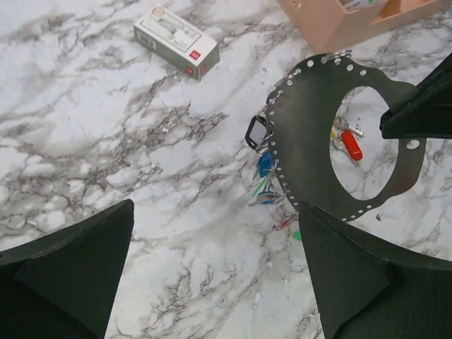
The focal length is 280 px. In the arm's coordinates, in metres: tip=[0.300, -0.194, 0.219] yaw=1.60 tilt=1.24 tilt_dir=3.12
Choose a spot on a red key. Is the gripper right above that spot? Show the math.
Red key: pixel (350, 143)
Spot straight below the gripper: (198, 247)
Gap right in the picture ≈ 0.218 m
Gap up in the picture ≈ 0.151 m
Picture right, in the arm's axes = (cos(yaw), sin(yaw)) = (cos(1.60), sin(1.60)) = (-0.029, 1.000)
Picture up, in the arm's axes = (-sin(yaw), cos(yaw)) = (-1.000, -0.029)
Move = gap right × picture right + gap up × picture up = 0.218 × (-0.029, 1.000) + 0.151 × (-1.000, -0.029) = (-0.157, 0.214) m
Goal = tip + move = (0.300, -0.194) + (-0.157, 0.214) = (0.143, 0.020) m
Distance to move = √((-0.157)² + 0.214²) = 0.265 m
Lined up (within 0.02 m)? 0.265 ≥ 0.02, so no
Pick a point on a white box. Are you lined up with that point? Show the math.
White box: pixel (160, 31)
Spot straight below the gripper: (198, 247)
Gap right in the picture ≈ -0.066 m
Gap up in the picture ≈ 0.287 m
Picture right, in the arm's axes = (cos(yaw), sin(yaw)) = (cos(1.60), sin(1.60)) = (-0.029, 1.000)
Picture up, in the arm's axes = (-sin(yaw), cos(yaw)) = (-1.000, -0.029)
Move = gap right × picture right + gap up × picture up = -0.066 × (-0.029, 1.000) + 0.287 × (-1.000, -0.029) = (-0.285, -0.074) m
Goal = tip + move = (0.300, -0.194) + (-0.285, -0.074) = (0.015, -0.268) m
Distance to move = √((-0.285)² + (-0.074)²) = 0.294 m
Lined up (within 0.02 m)? 0.294 ≥ 0.02, so no
